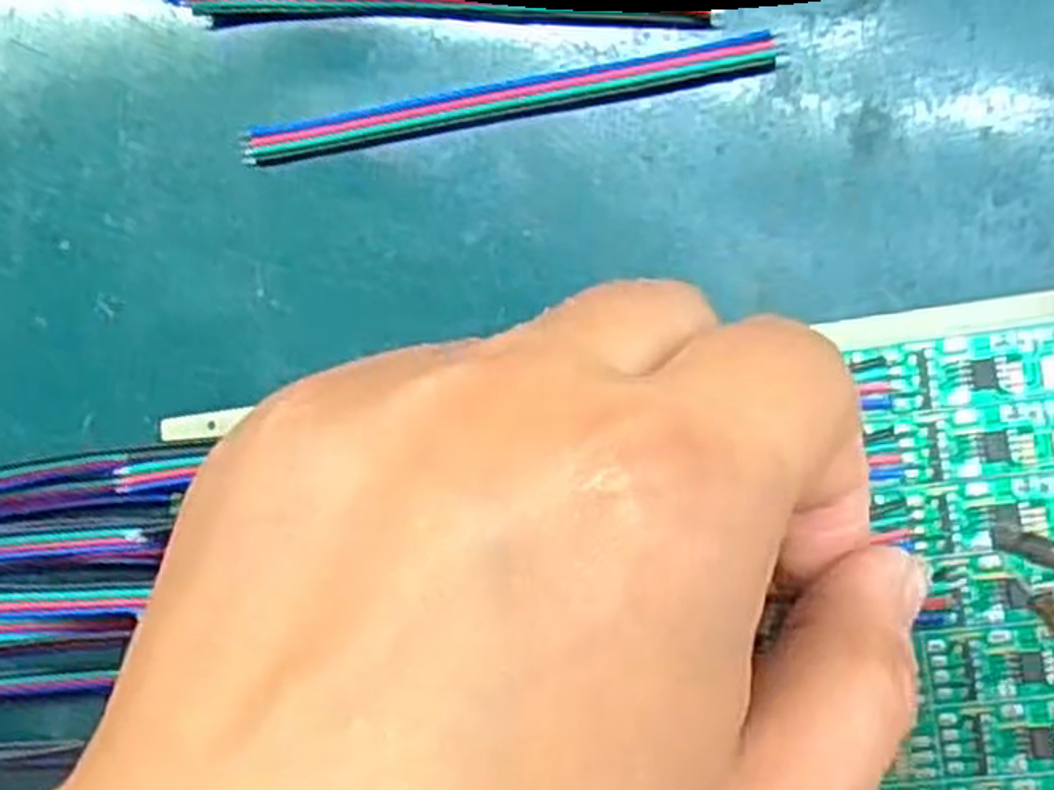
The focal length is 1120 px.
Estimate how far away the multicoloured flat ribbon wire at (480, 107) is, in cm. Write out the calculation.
Edge pixels: (242, 152), (779, 49)
Actual span: about 9.8 cm
Span in pixels = sqrt((779 - 242)^2 + (152 - 49)^2) = 547 px
Depth = focal length * actual span / span in pixels = 1120 * 9.8 / 547 = 20.1 cm
